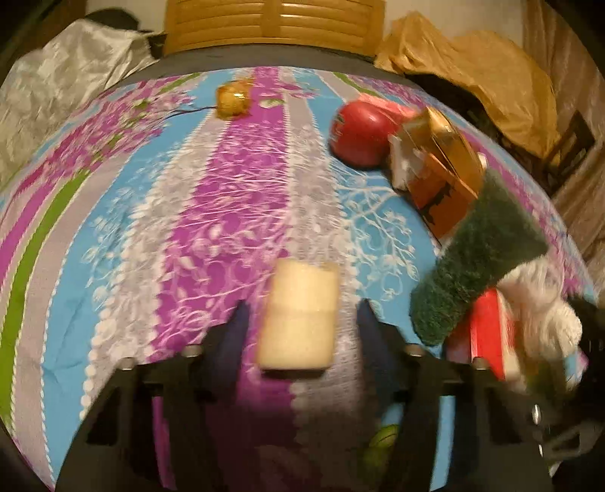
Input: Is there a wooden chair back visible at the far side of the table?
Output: Yes, there is
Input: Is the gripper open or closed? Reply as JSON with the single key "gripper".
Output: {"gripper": "open"}
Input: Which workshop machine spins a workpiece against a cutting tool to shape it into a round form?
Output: A lathe
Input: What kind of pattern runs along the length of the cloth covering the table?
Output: Colourful stripes with floral designs
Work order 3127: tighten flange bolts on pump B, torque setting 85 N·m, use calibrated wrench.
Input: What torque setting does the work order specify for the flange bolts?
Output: 85 N·m
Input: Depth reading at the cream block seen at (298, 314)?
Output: The depth of the cream block seen at (298, 314) is 3.7 inches.
